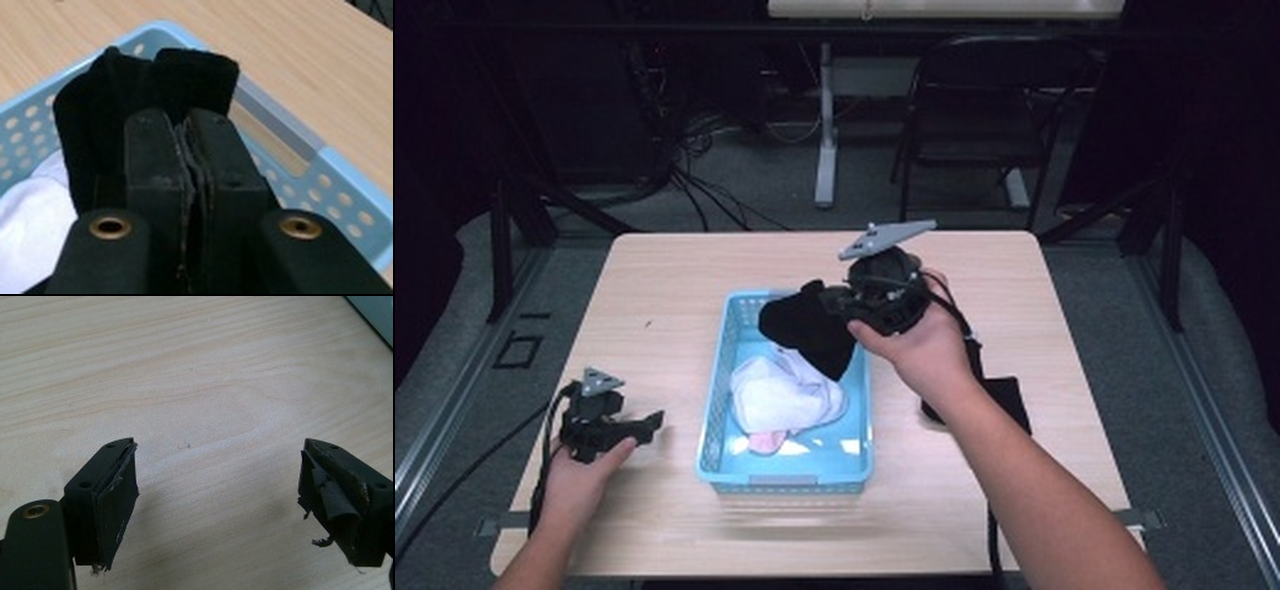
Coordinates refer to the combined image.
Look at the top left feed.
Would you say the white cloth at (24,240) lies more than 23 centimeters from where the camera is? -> yep
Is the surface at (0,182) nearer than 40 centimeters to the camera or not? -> yep
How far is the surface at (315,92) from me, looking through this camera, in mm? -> around 441 millimeters
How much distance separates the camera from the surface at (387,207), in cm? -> around 28.7 centimeters
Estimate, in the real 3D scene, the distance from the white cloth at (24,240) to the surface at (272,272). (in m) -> around 0.281 meters
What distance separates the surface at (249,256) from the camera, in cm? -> around 7.8 centimeters
